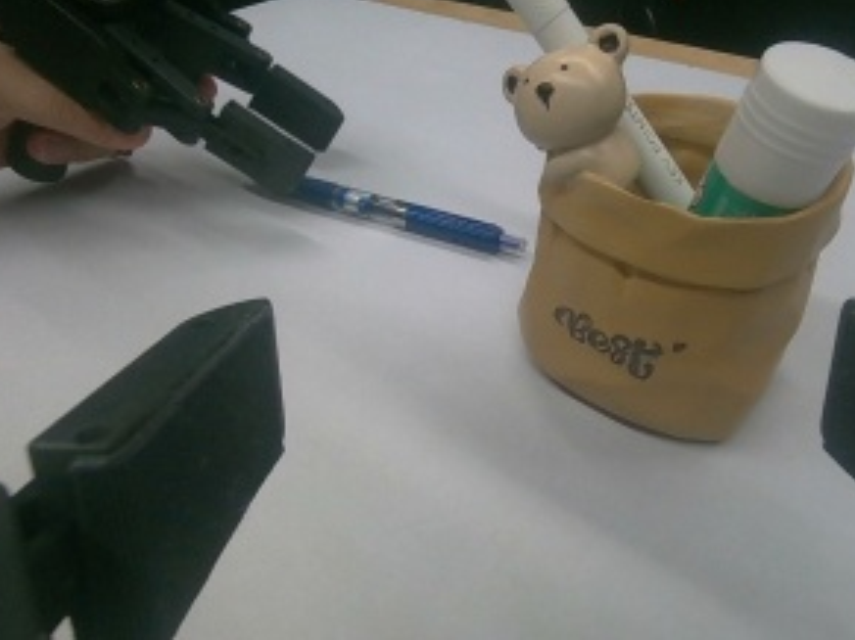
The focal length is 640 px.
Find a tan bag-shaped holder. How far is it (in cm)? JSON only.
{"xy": [665, 297], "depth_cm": 15.6}
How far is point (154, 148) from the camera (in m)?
0.359
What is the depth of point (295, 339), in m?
0.228
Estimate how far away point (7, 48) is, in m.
0.243
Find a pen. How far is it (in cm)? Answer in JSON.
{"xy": [421, 221], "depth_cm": 27.3}
